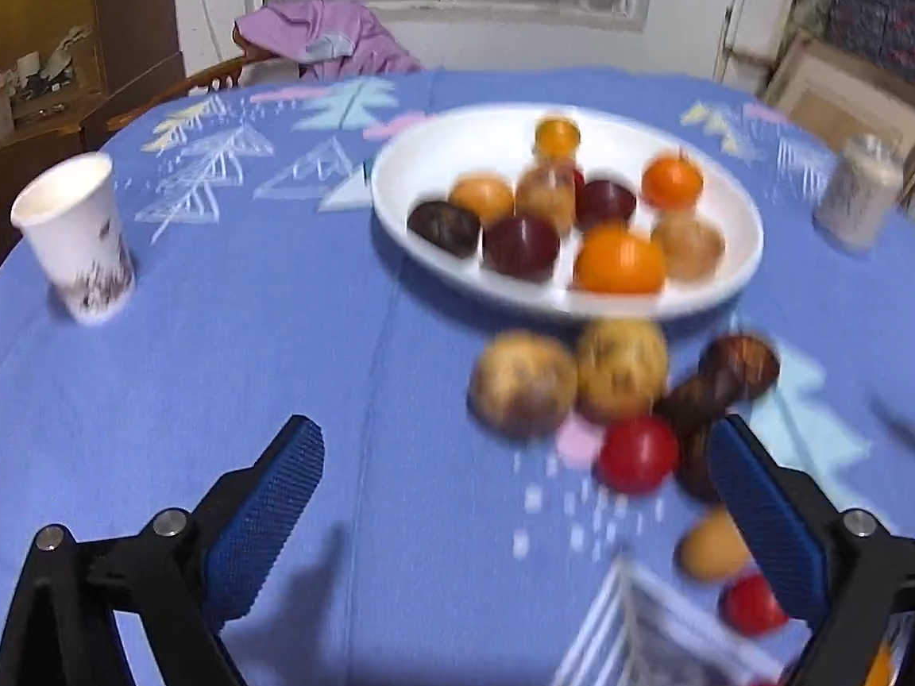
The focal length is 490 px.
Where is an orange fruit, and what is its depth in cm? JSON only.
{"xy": [616, 260], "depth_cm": 22.8}
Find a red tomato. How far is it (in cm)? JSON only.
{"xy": [638, 453], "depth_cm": 17.4}
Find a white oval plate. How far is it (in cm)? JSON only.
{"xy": [418, 167], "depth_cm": 33.7}
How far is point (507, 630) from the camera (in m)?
0.14
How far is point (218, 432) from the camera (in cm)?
18.4
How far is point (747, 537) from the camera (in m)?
0.08
